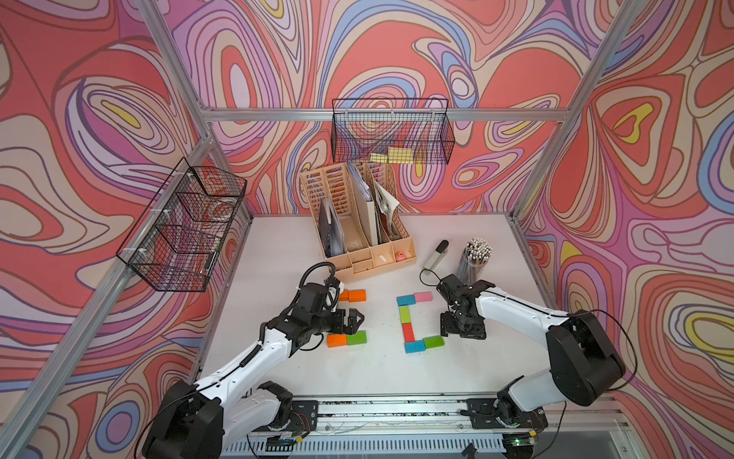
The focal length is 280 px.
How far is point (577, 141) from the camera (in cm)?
91.5
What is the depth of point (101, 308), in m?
0.556
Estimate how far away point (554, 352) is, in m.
0.458
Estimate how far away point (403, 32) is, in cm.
77.2
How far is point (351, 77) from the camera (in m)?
0.855
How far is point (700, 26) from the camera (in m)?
0.569
